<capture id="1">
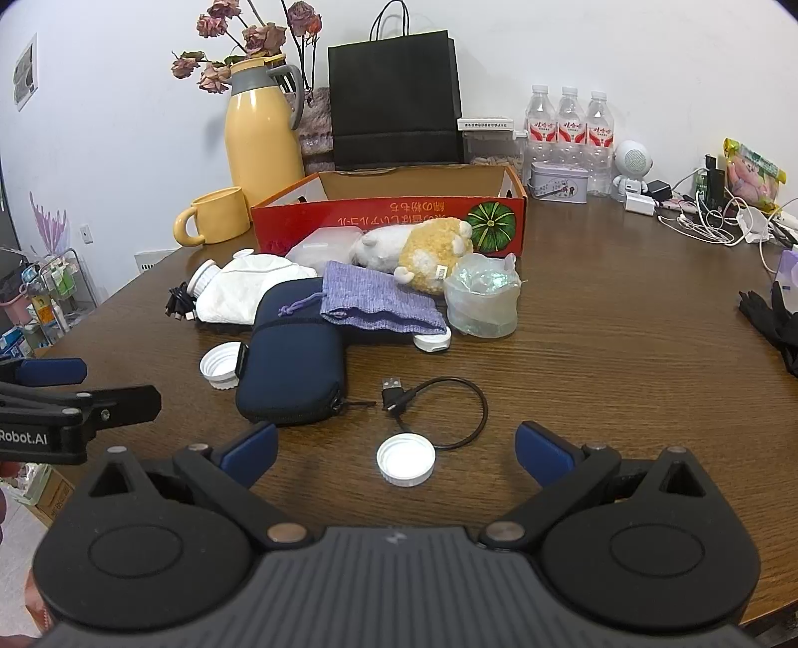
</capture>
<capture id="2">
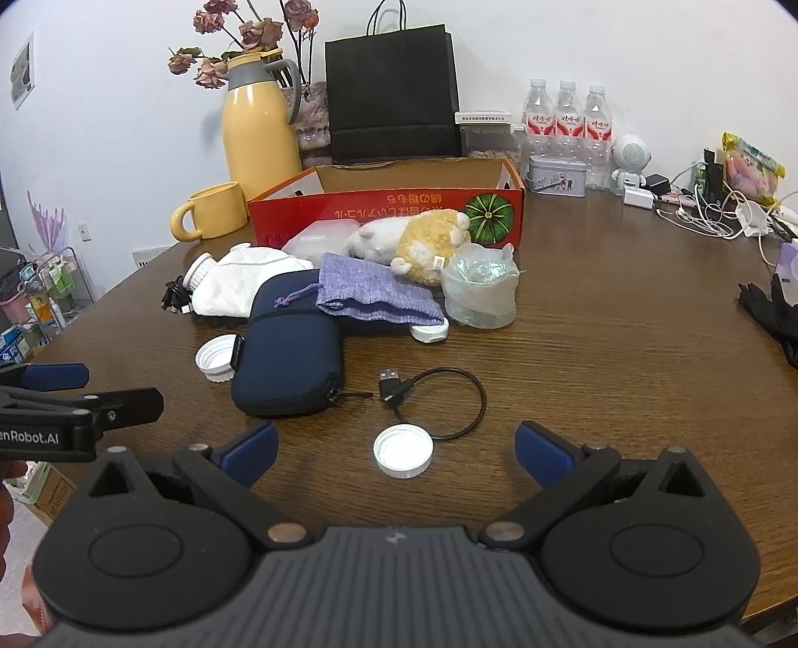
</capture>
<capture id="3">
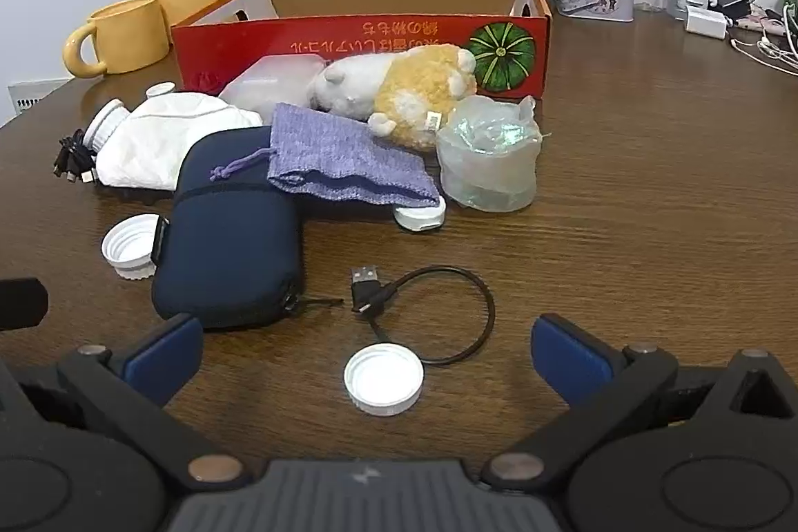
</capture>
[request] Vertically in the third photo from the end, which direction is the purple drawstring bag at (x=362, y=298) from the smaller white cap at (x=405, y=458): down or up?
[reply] up
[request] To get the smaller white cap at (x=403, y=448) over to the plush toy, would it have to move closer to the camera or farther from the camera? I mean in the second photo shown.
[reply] farther
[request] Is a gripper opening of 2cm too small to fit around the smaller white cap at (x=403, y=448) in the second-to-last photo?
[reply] Yes
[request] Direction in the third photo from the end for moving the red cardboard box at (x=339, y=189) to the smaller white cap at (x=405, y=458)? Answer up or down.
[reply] down
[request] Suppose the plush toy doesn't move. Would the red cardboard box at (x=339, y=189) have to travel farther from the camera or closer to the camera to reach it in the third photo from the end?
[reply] closer
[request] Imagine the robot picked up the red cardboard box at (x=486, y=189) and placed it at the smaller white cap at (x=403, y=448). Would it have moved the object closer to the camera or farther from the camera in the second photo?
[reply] closer
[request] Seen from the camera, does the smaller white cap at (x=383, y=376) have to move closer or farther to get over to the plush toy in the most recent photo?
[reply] farther
